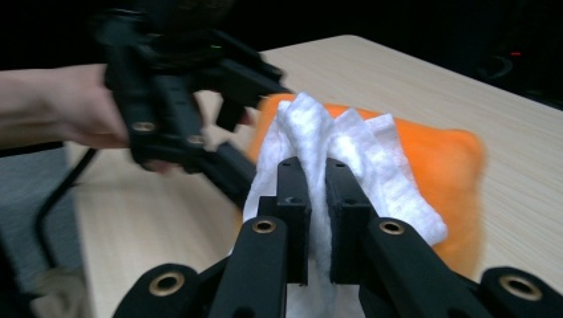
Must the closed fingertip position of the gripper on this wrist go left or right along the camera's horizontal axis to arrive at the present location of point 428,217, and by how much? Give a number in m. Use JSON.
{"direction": "right", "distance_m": 0.042}

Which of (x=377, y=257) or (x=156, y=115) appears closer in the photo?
(x=377, y=257)

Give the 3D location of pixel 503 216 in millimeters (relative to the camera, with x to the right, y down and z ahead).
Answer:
(204, 53, 262)

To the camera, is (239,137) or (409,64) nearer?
(239,137)

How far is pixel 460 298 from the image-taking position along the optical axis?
4.6 centimetres

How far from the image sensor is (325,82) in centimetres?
47.6

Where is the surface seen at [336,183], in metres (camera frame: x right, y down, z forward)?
(0.016, 0.007, 0.083)

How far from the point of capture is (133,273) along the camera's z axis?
0.705 ft

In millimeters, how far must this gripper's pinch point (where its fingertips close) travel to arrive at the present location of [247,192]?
30

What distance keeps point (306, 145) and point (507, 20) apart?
5.798 ft

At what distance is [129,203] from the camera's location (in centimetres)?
26.8

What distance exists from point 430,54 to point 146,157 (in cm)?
161.1

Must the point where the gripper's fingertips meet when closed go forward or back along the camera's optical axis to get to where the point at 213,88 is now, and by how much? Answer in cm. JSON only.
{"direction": "forward", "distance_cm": 7.4}

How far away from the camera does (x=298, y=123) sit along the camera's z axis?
10.7 centimetres

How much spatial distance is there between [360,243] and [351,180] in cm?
1.9

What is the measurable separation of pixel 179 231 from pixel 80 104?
0.122 metres

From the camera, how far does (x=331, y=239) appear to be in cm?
8.1

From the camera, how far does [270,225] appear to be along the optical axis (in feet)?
0.219

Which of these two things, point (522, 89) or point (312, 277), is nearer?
point (312, 277)

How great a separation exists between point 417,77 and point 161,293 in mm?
544

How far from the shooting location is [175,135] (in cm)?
13.2

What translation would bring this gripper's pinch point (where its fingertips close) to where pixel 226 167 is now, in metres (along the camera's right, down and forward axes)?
(-0.034, -0.003, 0.019)

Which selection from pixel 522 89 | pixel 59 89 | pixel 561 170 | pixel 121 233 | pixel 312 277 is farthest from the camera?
pixel 522 89

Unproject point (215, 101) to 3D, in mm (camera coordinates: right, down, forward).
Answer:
(-95, -84, 422)

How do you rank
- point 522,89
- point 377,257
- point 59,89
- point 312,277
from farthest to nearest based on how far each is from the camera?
point 522,89
point 59,89
point 312,277
point 377,257

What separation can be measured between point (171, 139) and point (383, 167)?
92mm

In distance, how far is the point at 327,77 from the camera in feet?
1.612
